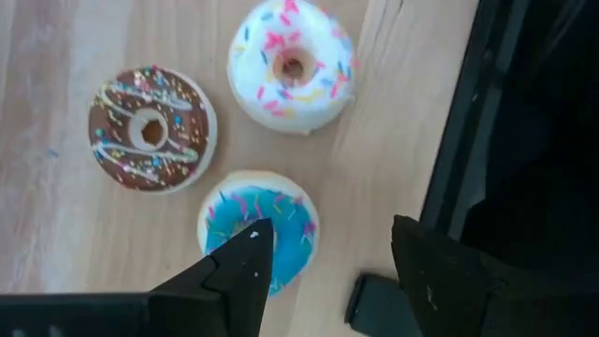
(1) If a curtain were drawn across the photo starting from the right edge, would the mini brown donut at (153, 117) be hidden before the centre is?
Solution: no
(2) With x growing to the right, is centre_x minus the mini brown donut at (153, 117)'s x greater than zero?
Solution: yes
